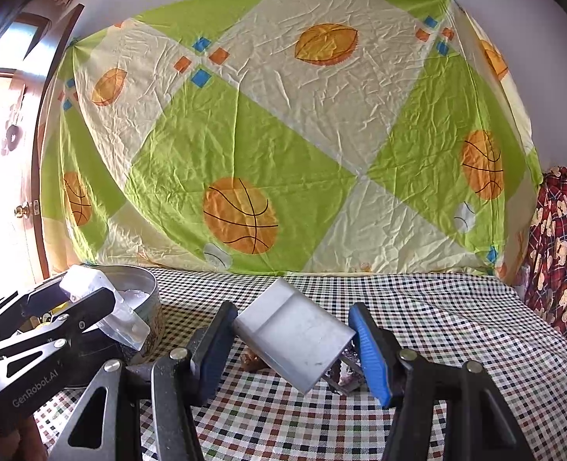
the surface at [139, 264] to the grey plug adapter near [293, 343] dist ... 589 mm
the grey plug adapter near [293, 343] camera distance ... 95 mm
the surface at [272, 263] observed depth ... 501 mm
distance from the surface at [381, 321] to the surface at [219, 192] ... 376 mm
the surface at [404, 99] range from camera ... 392 mm
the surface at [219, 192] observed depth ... 465 mm
